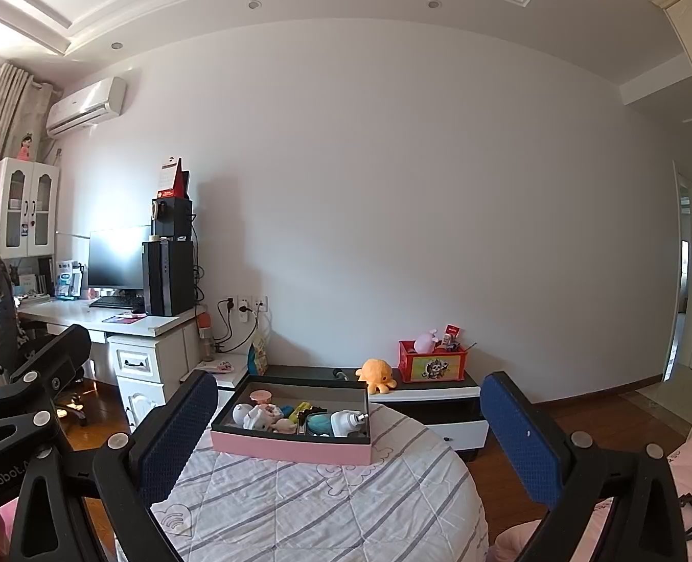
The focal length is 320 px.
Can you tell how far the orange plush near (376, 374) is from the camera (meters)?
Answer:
1.436 meters
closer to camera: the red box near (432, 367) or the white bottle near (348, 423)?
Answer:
the white bottle
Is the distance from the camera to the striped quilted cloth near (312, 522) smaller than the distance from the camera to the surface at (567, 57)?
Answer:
yes
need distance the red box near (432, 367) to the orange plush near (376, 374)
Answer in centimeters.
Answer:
30.9 centimeters
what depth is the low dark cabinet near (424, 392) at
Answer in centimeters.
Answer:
141.3 centimeters
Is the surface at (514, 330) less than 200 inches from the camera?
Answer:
yes
